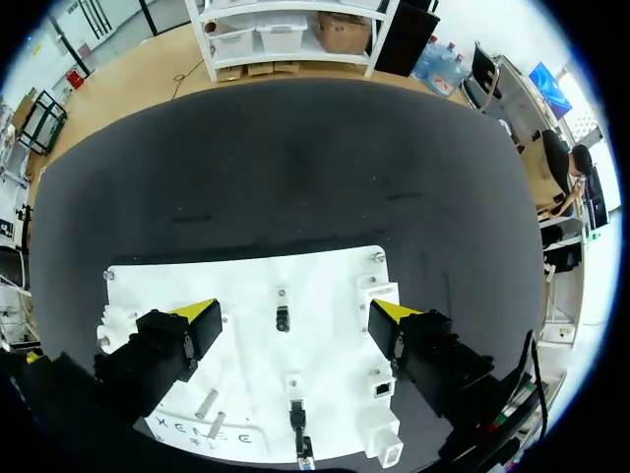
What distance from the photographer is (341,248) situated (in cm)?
17.6

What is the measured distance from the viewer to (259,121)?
198 mm

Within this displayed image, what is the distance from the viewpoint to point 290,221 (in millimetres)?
178

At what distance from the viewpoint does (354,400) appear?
0.473 feet

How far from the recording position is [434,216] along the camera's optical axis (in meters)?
0.189

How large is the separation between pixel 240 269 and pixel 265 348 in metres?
0.070

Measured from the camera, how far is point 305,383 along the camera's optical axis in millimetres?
147

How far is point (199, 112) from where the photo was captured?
0.198 m

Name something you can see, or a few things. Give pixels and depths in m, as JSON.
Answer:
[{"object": "top plug", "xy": [283, 317], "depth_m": 0.136}]

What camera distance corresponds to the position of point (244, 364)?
5.80 inches

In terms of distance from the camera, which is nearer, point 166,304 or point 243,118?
point 166,304

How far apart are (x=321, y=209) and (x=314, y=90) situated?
0.509ft

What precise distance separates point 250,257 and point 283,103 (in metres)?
0.171

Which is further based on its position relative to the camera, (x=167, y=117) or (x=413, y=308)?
(x=167, y=117)

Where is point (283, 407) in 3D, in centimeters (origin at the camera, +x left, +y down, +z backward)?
(1.8, 16.5, -14.1)

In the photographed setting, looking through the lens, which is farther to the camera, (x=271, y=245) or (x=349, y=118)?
(x=349, y=118)

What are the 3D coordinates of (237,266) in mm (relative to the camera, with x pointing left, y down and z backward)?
(54, 30, -165)

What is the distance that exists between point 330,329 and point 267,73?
1401 millimetres
